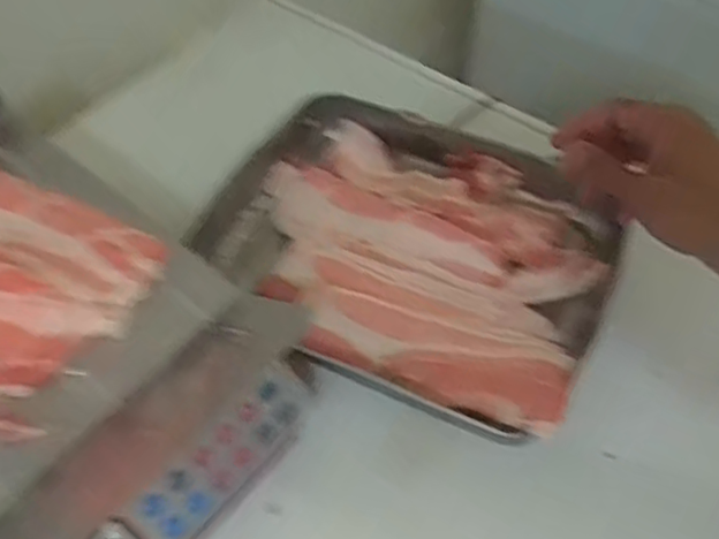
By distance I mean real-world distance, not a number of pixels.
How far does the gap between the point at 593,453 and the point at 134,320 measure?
12.51 inches

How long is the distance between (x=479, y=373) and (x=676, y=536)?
16.5 centimetres

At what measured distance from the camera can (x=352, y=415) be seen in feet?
1.591

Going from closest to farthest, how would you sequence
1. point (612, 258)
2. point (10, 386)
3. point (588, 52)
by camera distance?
point (10, 386)
point (612, 258)
point (588, 52)

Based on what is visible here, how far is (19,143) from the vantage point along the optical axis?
520 millimetres

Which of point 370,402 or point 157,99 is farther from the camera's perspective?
point 157,99

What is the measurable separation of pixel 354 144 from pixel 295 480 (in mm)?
296

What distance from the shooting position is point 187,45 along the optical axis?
75.3cm

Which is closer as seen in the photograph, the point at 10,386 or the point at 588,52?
the point at 10,386

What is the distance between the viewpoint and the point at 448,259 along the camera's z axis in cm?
55.4

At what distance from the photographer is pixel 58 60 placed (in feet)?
2.409

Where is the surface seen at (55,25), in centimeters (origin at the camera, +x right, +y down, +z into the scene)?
(-30.5, -24.5, 72.6)

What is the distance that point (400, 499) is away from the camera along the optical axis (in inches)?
18.71

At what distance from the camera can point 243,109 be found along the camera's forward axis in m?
0.775

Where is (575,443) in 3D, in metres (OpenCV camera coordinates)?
(0.149, 0.120, 0.497)

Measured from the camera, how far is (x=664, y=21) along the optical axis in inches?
38.60

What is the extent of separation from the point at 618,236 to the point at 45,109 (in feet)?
1.874

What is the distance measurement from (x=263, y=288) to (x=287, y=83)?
291mm

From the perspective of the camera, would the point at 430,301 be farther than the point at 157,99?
No

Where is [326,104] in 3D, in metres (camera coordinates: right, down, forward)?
(-0.030, -0.149, 0.651)

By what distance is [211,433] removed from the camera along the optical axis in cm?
44.3

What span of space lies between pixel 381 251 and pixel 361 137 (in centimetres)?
12.7

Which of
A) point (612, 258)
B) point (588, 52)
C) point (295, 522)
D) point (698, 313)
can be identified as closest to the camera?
point (295, 522)
